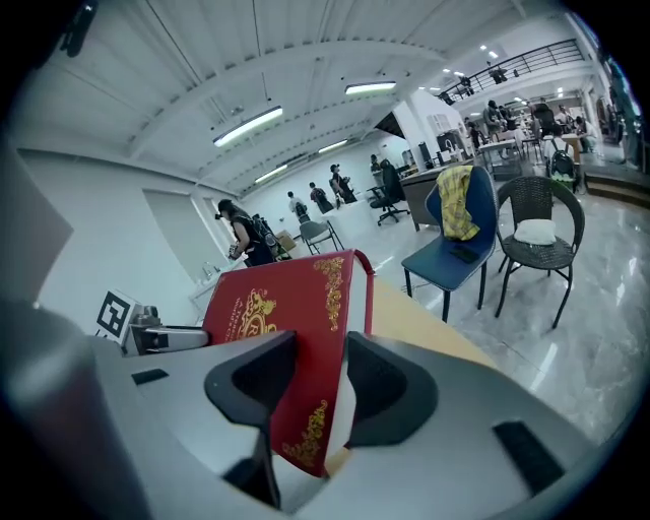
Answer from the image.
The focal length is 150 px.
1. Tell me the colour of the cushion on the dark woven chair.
The cushion on the woven chair is white.
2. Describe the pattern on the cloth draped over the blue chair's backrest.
The cloth has a checked, plaid-like pattern.
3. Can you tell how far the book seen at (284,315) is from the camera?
The depth is 12.2 centimeters.
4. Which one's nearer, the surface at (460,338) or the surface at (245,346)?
The surface at (245,346) is closer.
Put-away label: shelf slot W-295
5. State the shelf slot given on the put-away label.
Slot W-295
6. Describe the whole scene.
A wide-angle view shows a gripper with dark fingers at a hardcover book in a large, bright indoor space. Chairs stand on a shiny floor to the right, and several people and desks are visible in the background. Long lights hang from a white ceiling.
